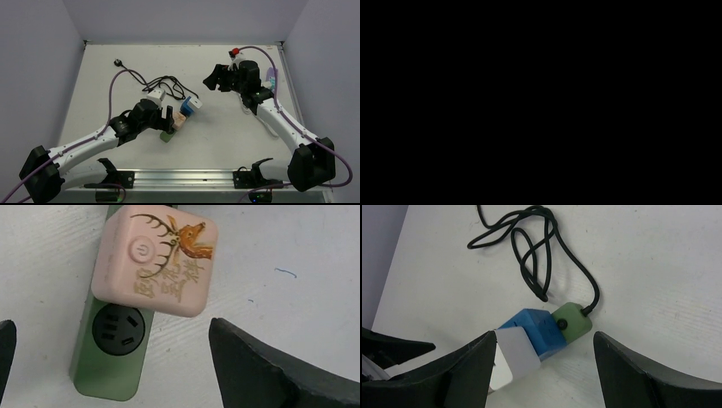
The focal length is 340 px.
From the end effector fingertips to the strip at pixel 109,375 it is 99 millimeters.
